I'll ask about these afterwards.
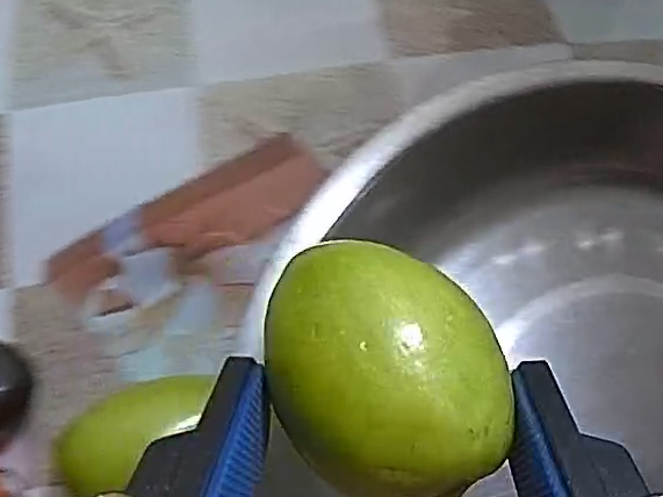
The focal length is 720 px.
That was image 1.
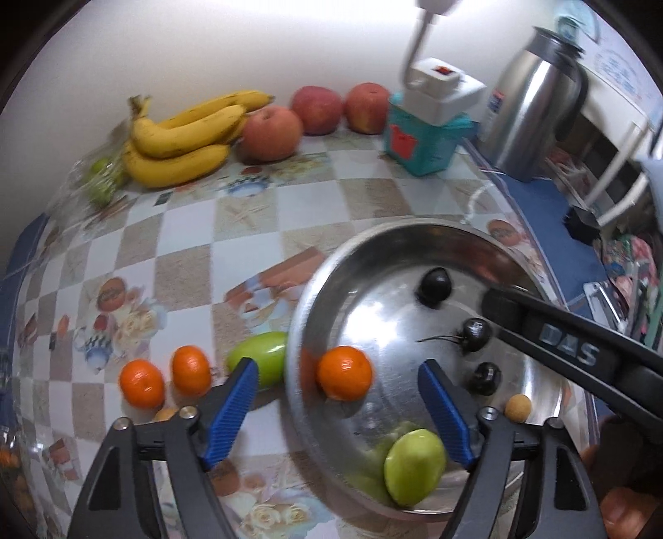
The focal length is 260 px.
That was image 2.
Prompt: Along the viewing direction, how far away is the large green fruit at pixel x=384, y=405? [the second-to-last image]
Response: 10.1 cm

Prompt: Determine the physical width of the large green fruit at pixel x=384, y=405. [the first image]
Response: 3.8 cm

